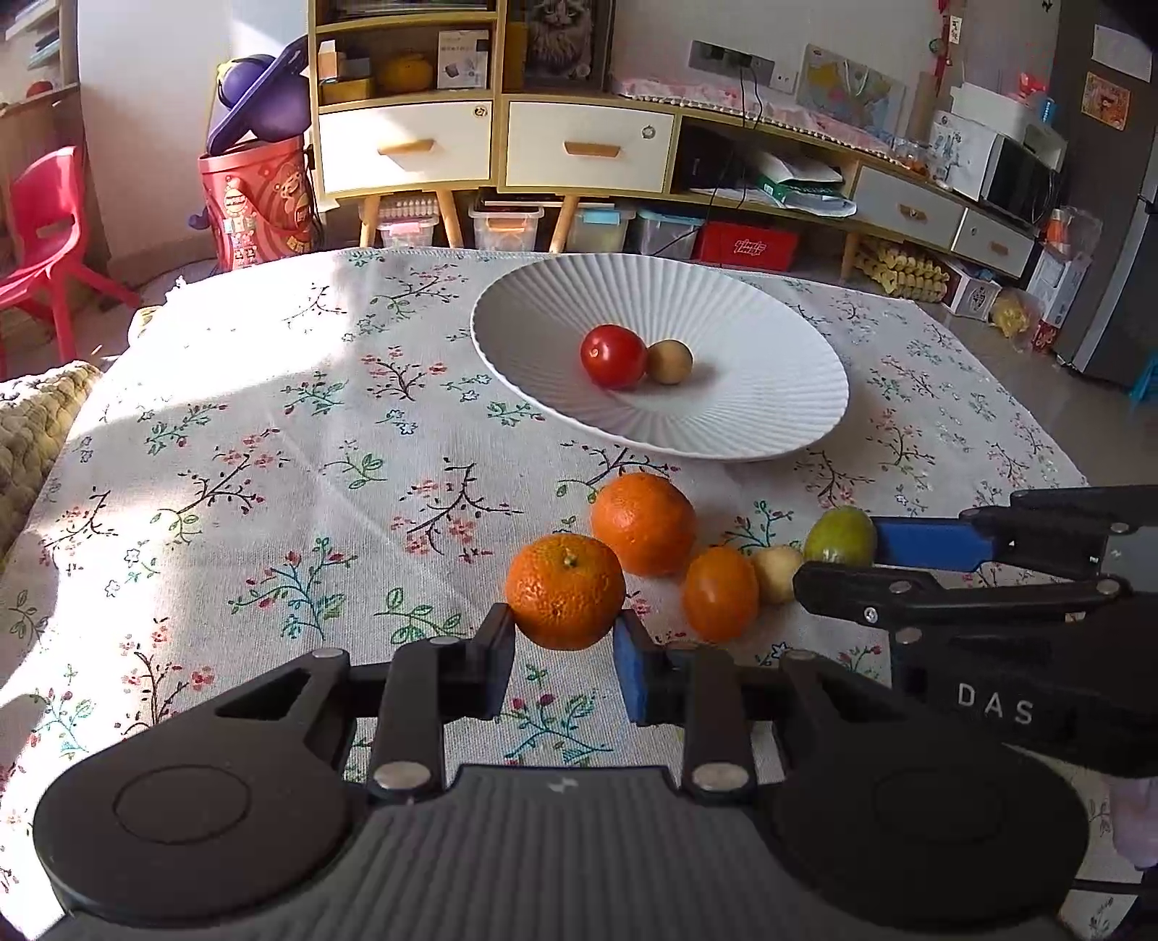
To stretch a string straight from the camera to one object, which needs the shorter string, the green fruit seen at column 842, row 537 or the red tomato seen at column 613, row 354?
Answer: the green fruit
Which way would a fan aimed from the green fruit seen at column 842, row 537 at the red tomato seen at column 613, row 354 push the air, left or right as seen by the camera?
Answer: left
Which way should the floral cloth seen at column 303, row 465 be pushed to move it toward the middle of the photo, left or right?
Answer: right
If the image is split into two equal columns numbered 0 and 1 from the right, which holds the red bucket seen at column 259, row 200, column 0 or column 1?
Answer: column 1
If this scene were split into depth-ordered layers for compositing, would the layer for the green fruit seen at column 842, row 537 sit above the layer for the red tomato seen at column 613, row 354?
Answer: yes
